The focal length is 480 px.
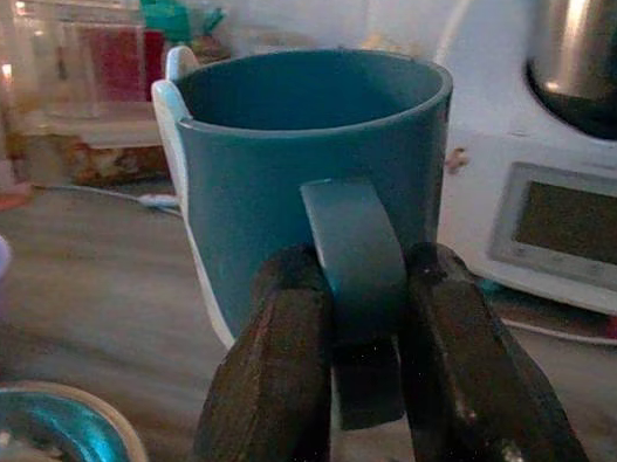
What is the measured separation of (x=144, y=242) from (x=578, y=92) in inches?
14.74

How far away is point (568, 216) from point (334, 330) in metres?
0.30

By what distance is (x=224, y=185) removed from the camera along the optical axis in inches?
4.09

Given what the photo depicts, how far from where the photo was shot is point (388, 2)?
1.894ft

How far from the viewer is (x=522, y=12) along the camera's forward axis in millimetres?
354

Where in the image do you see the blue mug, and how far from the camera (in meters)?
(300, 160), 0.093 meters

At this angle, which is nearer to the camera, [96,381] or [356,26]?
[96,381]

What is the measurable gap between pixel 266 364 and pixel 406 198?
0.200 feet

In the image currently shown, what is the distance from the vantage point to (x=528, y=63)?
0.36m

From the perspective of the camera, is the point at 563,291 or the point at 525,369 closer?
the point at 525,369

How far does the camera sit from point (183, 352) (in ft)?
0.96

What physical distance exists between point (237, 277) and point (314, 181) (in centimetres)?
3.8

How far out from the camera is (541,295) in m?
0.32

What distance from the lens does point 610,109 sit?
1.068 feet

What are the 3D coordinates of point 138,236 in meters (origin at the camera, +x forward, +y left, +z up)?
(0.446, 0.158, -0.006)

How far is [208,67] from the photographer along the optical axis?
144 mm

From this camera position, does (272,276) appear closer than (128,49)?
Yes

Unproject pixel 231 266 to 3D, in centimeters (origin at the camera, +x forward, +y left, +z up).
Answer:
(11.9, 1.9, -0.9)
